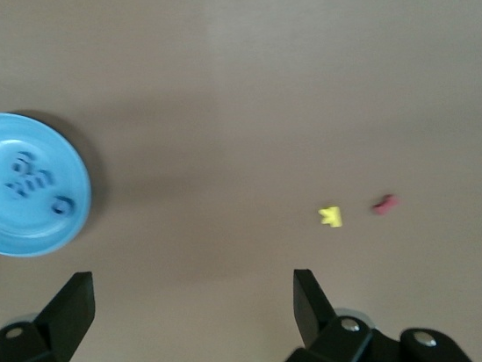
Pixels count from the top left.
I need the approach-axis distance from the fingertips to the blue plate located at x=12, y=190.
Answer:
11.5 in
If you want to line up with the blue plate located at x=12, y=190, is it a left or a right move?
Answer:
Left
